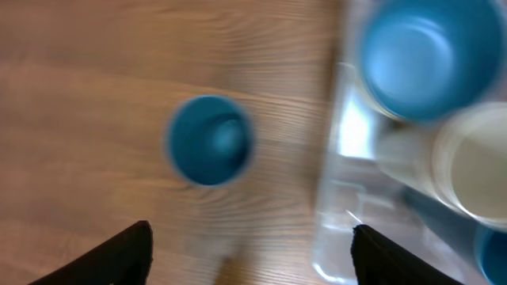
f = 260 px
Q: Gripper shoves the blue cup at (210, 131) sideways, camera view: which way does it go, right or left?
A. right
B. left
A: B
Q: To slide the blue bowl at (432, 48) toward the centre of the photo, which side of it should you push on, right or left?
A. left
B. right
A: B
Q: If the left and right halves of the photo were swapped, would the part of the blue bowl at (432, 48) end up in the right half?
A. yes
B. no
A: B
